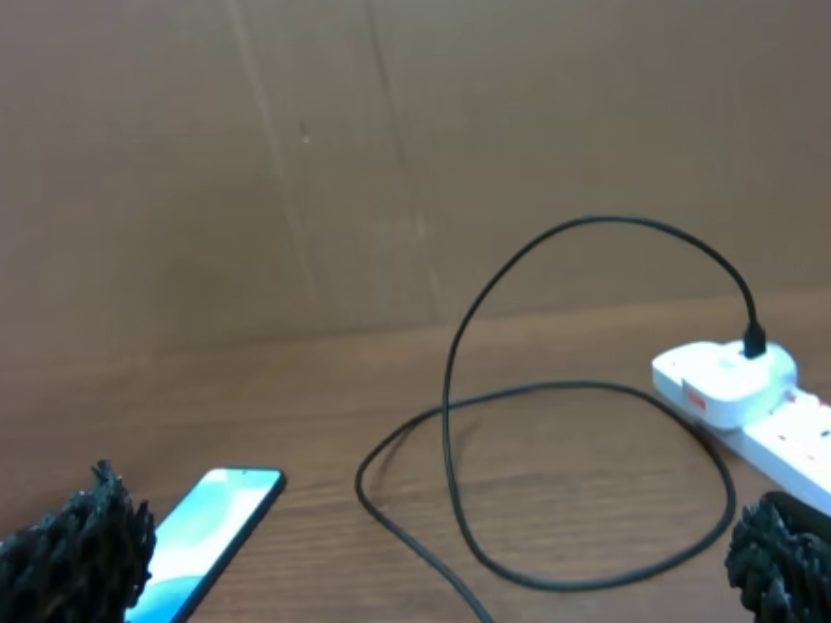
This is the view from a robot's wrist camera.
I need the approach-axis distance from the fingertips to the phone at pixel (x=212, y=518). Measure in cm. About 25.8cm along the axis.
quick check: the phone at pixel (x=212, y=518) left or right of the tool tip That's left.
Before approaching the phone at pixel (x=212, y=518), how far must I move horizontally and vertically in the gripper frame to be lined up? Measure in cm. The gripper should go 17.7cm left and 25.6cm down.
